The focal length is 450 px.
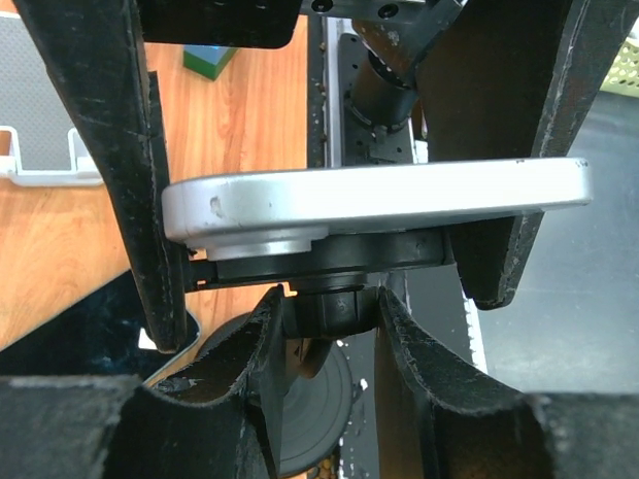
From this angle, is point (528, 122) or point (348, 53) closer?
point (528, 122)

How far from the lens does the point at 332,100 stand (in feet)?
1.44

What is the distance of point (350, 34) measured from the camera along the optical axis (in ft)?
1.58

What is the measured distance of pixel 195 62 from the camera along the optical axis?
0.41 m

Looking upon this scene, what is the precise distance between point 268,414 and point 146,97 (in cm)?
5.7

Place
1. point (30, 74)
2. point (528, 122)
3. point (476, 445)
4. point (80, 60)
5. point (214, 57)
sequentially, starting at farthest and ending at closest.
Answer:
1. point (214, 57)
2. point (30, 74)
3. point (528, 122)
4. point (80, 60)
5. point (476, 445)

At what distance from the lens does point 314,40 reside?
1.581 feet

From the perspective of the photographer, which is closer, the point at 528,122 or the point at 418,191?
the point at 418,191

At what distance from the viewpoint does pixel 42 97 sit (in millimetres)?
285

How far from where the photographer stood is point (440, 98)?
12.6 cm

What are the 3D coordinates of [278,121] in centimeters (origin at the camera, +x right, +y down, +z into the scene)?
(-3.7, -11.1, 41.9)

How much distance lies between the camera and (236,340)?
97mm

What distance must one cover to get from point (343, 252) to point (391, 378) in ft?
0.12

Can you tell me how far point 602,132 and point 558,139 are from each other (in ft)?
1.85

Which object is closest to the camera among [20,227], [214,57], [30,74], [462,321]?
[30,74]

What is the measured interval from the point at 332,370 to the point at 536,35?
0.27 meters

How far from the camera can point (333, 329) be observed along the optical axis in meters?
0.12

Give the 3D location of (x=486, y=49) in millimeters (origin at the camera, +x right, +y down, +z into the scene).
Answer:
(40, -45, 104)

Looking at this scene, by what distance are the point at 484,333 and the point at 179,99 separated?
33.6 cm

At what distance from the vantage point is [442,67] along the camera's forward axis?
12.2cm

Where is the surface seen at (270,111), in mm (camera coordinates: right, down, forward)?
(-45, -120, 420)

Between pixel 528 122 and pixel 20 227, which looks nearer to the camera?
pixel 528 122

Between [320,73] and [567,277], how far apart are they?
323 millimetres
